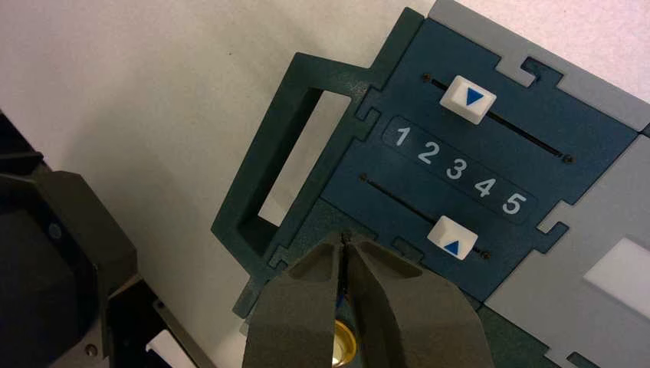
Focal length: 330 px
Hit the bottom slider near (451, 237) from its left side, as seen in the image: would it move toward the picture's middle? no
Which vertical rule-of-thirds line is the top slider near (470, 99) farther from: right or left? left
Suppose the lens faces south horizontally: is the bottom slider near (451, 237) more to the east or west of the image centre? west
